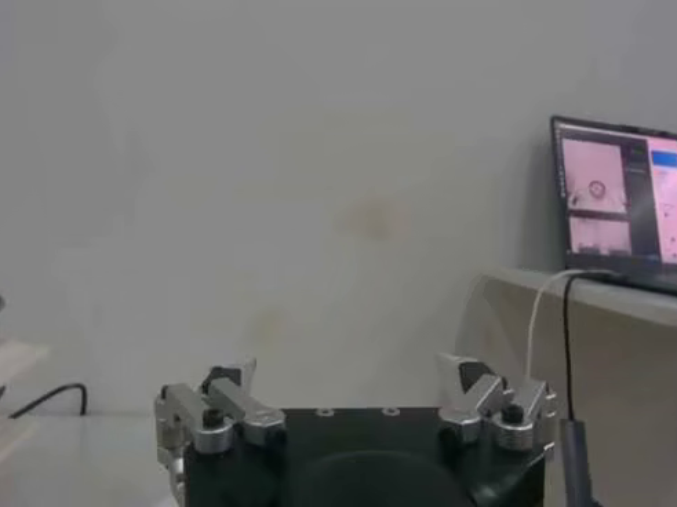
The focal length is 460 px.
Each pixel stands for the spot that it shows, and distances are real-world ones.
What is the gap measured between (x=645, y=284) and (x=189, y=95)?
2.207 feet

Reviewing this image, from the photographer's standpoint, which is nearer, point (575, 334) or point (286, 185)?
point (286, 185)

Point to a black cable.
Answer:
(44, 397)

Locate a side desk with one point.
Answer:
(654, 295)

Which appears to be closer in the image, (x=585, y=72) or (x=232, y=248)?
(x=232, y=248)

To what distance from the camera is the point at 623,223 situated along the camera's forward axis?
78.6 centimetres

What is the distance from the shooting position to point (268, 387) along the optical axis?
2.373 ft

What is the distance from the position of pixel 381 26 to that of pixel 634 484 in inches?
38.29

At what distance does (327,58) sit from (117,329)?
0.535 metres

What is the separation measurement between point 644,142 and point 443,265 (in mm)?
448

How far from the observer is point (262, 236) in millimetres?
717

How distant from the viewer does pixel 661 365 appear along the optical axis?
88.6cm

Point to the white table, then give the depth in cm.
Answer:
(90, 460), 53.2 cm

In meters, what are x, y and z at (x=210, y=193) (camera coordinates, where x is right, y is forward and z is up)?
(-0.198, 0.695, 0.092)

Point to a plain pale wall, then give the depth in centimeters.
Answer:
(269,166), 71.6 centimeters

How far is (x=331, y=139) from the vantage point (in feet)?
2.429

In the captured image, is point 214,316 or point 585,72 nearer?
point 214,316

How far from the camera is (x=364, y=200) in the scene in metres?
0.758

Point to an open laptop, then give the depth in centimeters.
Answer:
[647,203], 81.4 centimeters

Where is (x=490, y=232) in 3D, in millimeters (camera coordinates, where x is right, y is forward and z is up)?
(269, 818, 38)

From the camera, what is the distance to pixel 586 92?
0.864 metres

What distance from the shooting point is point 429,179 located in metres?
0.786
